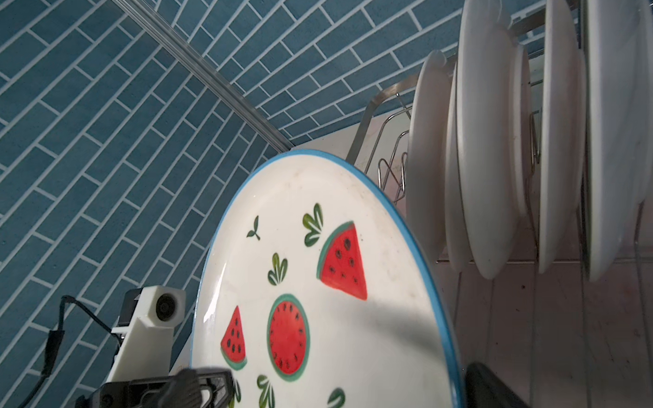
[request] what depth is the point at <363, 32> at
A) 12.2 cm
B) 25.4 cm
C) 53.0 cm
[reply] C
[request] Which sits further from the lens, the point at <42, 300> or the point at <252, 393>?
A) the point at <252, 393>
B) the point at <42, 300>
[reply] B
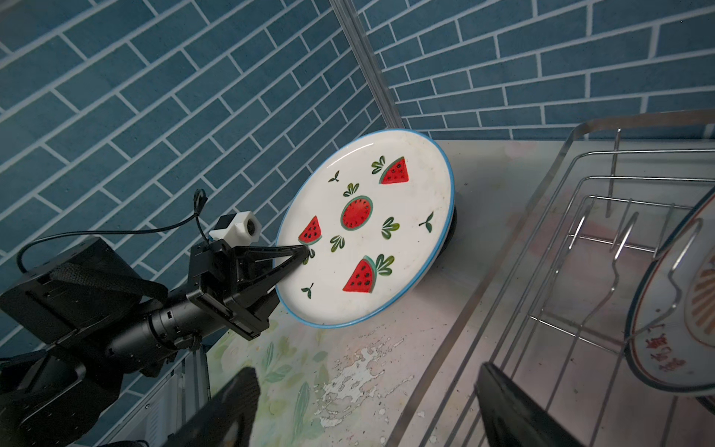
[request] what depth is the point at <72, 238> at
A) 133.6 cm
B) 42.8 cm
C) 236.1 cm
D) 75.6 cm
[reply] B
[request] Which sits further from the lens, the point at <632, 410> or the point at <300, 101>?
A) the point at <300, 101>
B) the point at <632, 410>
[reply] A
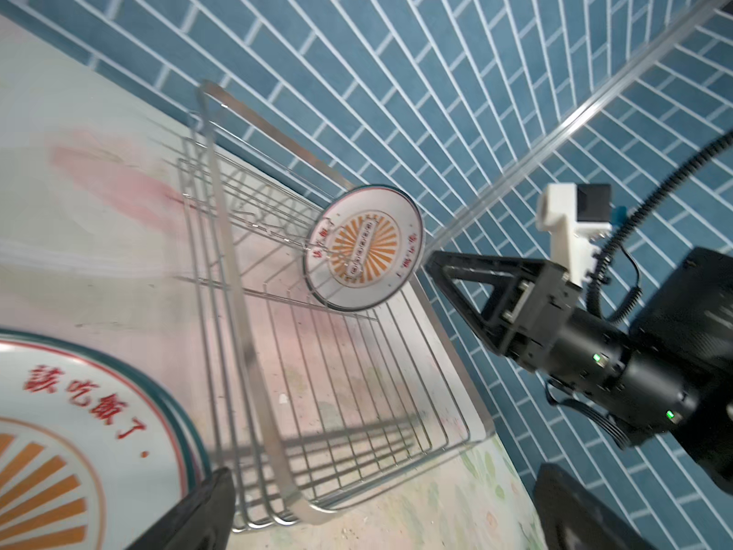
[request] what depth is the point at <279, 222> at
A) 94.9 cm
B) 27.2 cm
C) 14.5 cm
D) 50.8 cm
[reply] D
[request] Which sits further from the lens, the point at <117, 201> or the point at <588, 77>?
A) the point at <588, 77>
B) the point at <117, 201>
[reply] A
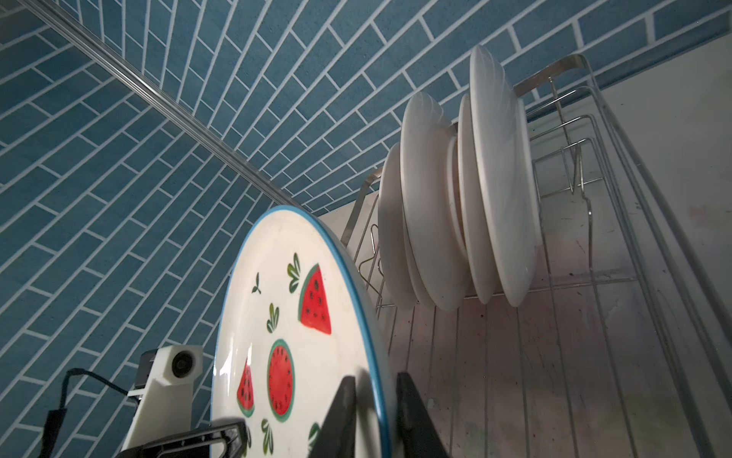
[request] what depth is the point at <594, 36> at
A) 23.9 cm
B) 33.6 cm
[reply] B
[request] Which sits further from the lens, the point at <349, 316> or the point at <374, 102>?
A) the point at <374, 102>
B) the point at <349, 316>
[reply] A
